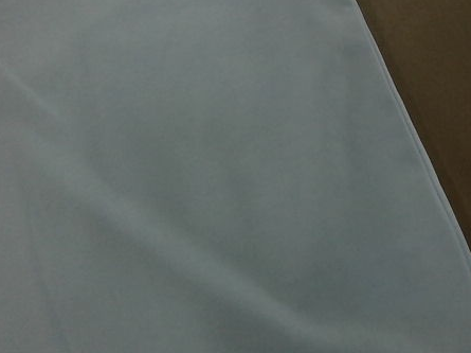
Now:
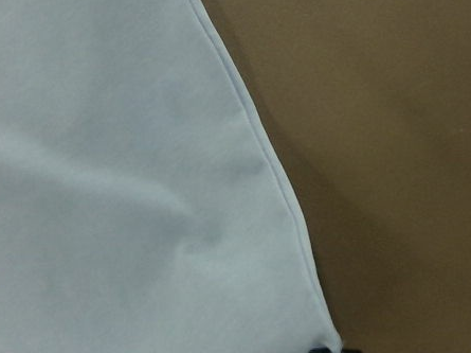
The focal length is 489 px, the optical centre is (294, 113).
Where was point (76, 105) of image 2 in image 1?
[293, 236]
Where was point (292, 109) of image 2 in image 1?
out of view
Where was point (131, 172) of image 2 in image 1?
[343, 313]
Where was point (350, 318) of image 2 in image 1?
out of view
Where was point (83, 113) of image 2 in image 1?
[298, 245]
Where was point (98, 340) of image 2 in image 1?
out of view
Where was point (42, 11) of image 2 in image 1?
[266, 138]
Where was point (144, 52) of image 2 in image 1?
[362, 192]
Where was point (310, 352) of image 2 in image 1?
out of view
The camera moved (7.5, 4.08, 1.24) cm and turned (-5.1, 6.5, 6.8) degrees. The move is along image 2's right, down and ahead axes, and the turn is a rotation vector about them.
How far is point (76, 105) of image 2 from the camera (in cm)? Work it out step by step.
Match in image 1: (293, 236)
Lens distortion: small
Without the rotation = (293, 236) rotated by (5.1, -6.5, -6.8) degrees = (250, 194)
Parallax in x = 250 − 76 = 174 px
Pixels from centre = 250 − 294 = -44 px
Depth = (focal length × move right − pixels from centre × move ahead) / parallax = (489 × 7.5 − (-44) × 1.24) / 174 = (3667.5 − (-54.56)) / 174 = 3722.06 / 174 = 21.4 cm
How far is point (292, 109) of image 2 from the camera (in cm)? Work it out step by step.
Match in image 1: out of view, so can't triangulate
Depth ≈ 21.1 cm
